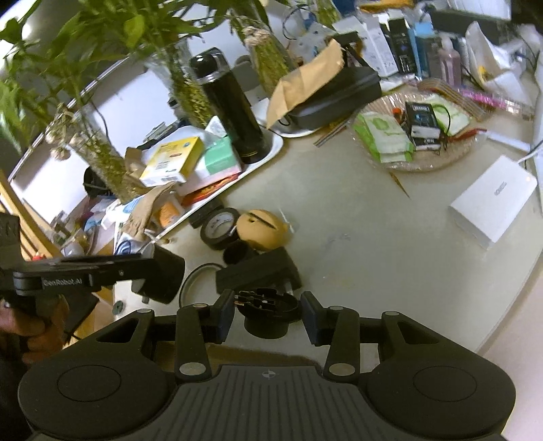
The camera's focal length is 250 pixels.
Need depth of the spot at pixel (104, 276) from the camera.
17.0 cm
What's the z-distance of the spot at pixel (306, 184) from the camera?
40.8 cm
What's nearer the camera in this picture, the spot at pixel (295, 184) or the spot at pixel (286, 70)?
the spot at pixel (295, 184)
Now find how far the spot at pixel (180, 346) is from the spot at pixel (246, 178).
44.2 cm
